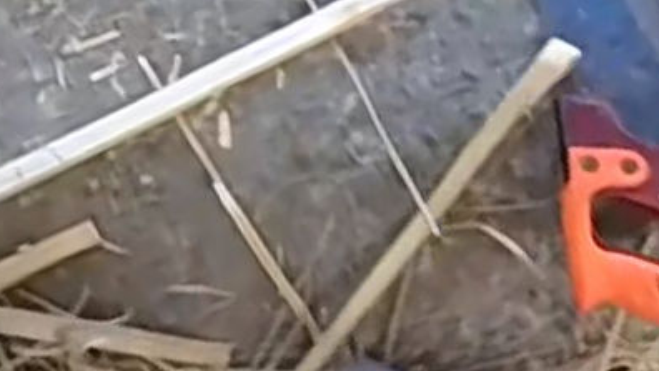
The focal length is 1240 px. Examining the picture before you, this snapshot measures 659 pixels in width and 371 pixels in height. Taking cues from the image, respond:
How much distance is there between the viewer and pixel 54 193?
2.836ft

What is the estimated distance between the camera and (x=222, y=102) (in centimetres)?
86.3

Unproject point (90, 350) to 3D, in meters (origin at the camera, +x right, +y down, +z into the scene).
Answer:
(-0.166, 0.114, 0.870)

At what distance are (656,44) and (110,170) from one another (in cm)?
39.3

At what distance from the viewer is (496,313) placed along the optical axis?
88.2 centimetres

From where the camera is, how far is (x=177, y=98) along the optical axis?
0.867 m

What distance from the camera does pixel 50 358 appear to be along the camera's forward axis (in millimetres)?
868

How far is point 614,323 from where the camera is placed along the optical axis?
867 millimetres

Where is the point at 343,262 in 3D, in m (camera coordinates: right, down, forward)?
(0.010, 0.052, 0.853)

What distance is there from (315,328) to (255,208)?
0.305ft

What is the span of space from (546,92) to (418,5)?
0.408 feet

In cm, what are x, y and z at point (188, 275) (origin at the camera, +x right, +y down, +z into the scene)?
(-9.8, 6.3, 87.4)

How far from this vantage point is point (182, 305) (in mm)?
879

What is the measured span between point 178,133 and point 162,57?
6.2cm

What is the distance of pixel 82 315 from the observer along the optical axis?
0.872 m

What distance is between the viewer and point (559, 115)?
0.845 m

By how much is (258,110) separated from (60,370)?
22.6 centimetres

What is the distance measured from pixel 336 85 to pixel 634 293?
24.5cm
